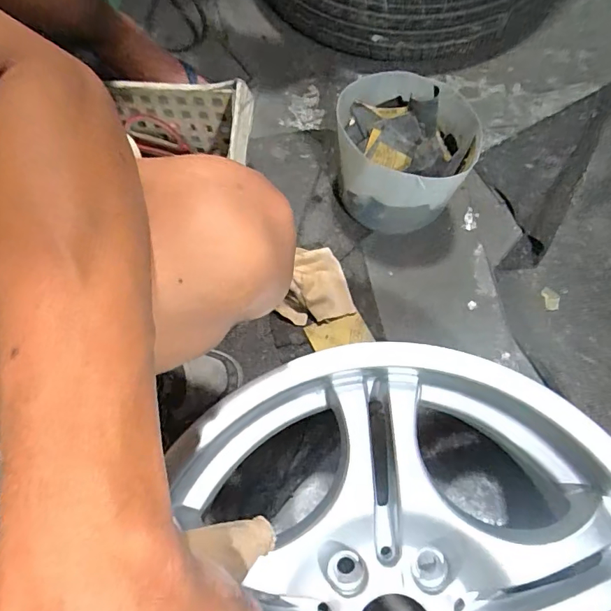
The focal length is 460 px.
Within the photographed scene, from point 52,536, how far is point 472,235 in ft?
2.05

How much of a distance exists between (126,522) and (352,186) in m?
0.50

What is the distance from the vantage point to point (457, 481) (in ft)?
1.80

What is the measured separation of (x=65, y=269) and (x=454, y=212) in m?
0.58

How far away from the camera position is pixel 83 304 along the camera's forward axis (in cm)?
17.5

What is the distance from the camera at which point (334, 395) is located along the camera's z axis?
0.42 metres

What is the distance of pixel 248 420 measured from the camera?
0.40 metres

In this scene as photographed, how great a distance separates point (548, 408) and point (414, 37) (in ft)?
1.86

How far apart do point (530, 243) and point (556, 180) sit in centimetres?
10.7

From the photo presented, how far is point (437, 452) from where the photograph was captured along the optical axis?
566mm

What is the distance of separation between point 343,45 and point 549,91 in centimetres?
32.6

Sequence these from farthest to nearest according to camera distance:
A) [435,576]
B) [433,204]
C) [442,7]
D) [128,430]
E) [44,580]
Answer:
[442,7] → [433,204] → [435,576] → [128,430] → [44,580]

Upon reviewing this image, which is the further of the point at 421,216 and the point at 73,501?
the point at 421,216

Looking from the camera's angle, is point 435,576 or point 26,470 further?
point 435,576

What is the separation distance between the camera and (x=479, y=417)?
16.40 inches

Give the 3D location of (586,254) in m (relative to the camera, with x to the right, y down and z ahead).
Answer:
(0.381, -0.069, 0.619)

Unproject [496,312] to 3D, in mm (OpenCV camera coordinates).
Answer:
(258, 9, 616)

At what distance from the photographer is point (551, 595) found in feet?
1.16

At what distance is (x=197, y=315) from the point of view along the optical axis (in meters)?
0.25

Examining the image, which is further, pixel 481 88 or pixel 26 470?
pixel 481 88

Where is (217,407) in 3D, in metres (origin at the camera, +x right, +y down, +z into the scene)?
(-0.075, 0.087, 0.390)

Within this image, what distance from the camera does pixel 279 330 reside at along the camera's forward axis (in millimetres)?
628

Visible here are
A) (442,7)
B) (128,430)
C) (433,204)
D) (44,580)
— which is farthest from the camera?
(442,7)
